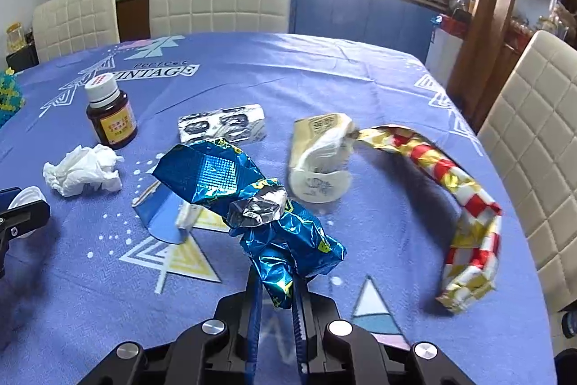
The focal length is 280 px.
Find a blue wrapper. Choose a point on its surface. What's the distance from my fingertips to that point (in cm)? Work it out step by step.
Where the fingertips would meet: at (278, 286), depth ≈ 12.9 cm
Blue wrapper: at (285, 242), depth ≈ 10.4 cm
Ahead = object depth - fingertip depth = 10.4 - 12.9 = -2.5 cm
Right of the fingertips ≈ 0.3 cm
Down from the fingertips ≈ -2.4 cm
Total distance = sqrt(ahead^2 + right^2 + down^2) = sqrt((-2.5)^2 + 0.3^2 + (-2.4)^2) = 3.5 cm
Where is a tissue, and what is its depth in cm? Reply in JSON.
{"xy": [83, 167], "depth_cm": 17.1}
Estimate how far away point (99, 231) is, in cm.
17.6
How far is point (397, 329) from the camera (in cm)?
14.0
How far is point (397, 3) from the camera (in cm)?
203.4
